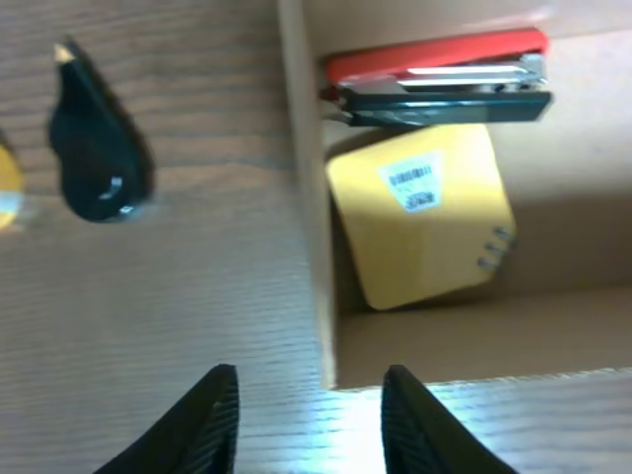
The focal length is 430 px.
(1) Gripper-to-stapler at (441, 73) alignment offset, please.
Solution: 6 centimetres right / 5 centimetres up
